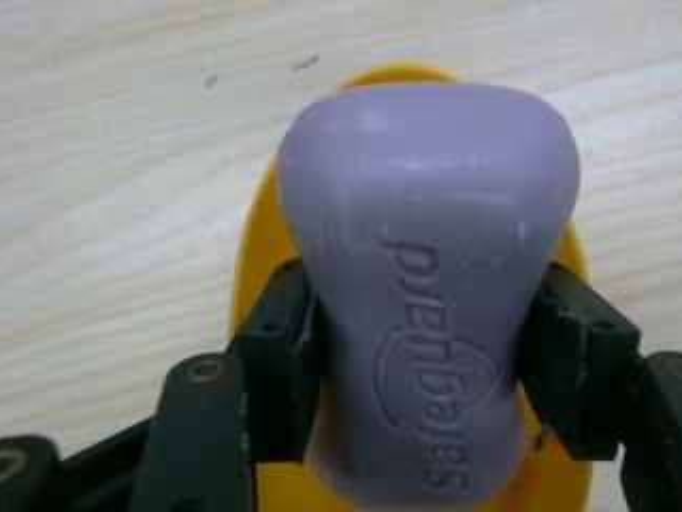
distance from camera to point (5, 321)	17 cm.
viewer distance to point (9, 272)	17 cm.
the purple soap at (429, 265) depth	7 cm.
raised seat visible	No.
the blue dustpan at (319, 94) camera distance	Not in view.
